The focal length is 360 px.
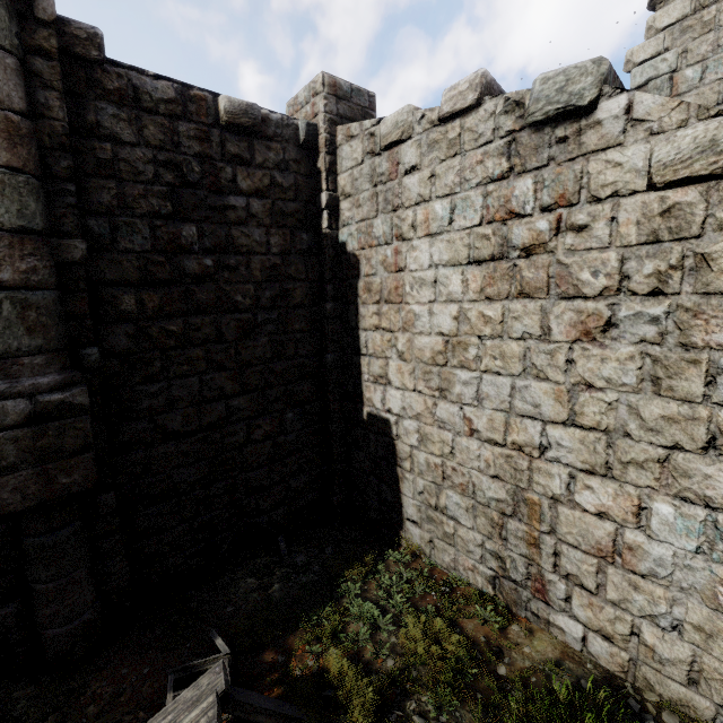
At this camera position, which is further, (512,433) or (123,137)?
(123,137)

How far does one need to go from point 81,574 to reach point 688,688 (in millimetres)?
6909

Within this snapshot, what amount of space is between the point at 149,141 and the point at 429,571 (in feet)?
25.4

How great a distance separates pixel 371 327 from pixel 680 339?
4.20 meters

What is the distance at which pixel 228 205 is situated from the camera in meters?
5.86

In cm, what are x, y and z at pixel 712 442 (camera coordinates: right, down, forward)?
(310, 71, 320)

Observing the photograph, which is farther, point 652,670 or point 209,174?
point 209,174

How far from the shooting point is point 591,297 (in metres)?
3.77

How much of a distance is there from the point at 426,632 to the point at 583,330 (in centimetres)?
422

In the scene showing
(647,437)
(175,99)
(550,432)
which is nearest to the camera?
(647,437)

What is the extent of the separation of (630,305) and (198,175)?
5.96 m

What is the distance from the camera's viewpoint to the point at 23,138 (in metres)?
3.92

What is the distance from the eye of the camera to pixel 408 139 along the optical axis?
5.36 metres

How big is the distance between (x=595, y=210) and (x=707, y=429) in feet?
7.50

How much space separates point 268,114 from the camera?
6105 mm

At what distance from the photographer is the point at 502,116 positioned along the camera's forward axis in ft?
14.0

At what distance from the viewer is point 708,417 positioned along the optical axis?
126 inches

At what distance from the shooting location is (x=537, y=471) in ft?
14.5

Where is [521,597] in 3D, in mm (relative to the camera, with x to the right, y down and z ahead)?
(2138, 3151, 4836)

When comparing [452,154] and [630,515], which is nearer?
[630,515]

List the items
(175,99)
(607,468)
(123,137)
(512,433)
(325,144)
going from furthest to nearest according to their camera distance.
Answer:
(325,144) > (175,99) > (123,137) > (512,433) > (607,468)

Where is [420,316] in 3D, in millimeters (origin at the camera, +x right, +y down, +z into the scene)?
(909, -684, 5543)

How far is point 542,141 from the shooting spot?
395 cm
